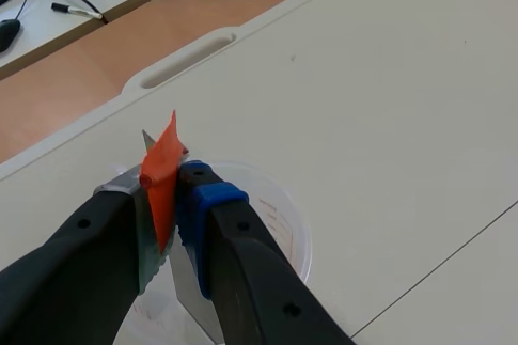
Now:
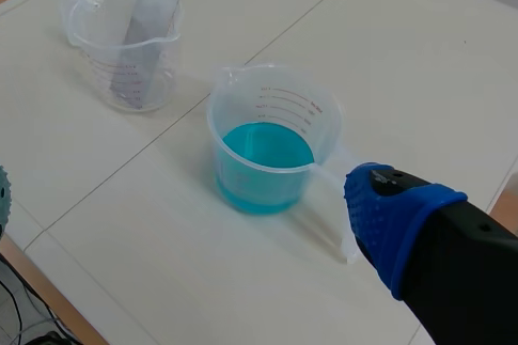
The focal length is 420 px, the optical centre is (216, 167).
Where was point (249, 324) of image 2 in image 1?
out of view
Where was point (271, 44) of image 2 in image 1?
[467, 247]
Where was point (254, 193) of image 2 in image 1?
out of view
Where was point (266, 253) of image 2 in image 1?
out of view
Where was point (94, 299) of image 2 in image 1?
out of view
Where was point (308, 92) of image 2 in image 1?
out of view
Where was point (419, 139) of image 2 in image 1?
out of view
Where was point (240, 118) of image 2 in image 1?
out of view
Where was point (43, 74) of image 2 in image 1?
hidden
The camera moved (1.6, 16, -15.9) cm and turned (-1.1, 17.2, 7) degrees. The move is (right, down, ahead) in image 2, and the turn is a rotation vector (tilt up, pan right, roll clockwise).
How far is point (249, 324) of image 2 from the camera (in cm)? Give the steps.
In image 1: out of view, so can't triangulate
Depth ~ 29.0 cm
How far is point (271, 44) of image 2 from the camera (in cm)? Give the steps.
In image 1: (467, 247)
Lens distortion: small
With the camera's turn undone = (467, 247) rotated by (1.1, -17.2, -7) degrees = (324, 209)
Disparity in y = 209 - 44 = 165 px
Pixels from centre = 209 - 167 = 42 px
Depth = (focal length * move down - pixels from centre * move ahead) / disparity = (420 * 16 - 42 * (-15.9)) / 165 = (6720 - (-667.8)) / 165 = 7387.8 / 165 = 44.8 cm
